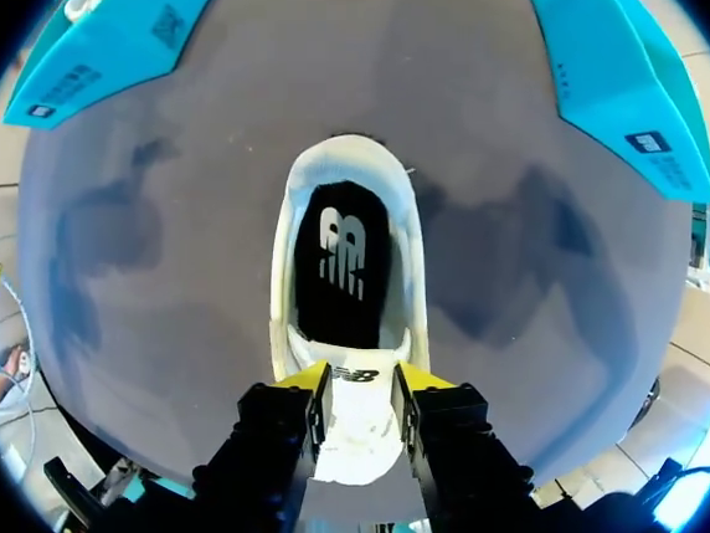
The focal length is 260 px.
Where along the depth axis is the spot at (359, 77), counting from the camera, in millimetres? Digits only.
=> 176
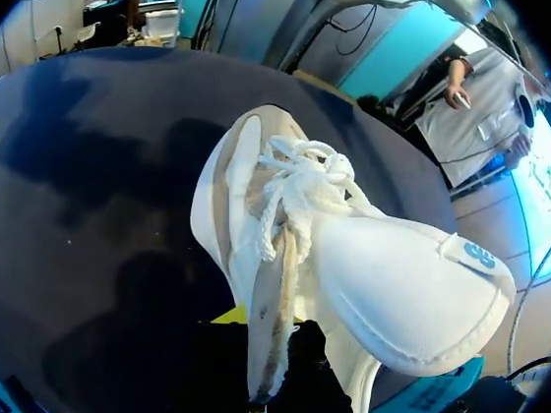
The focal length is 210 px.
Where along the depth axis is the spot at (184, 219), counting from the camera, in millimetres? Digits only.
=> 195
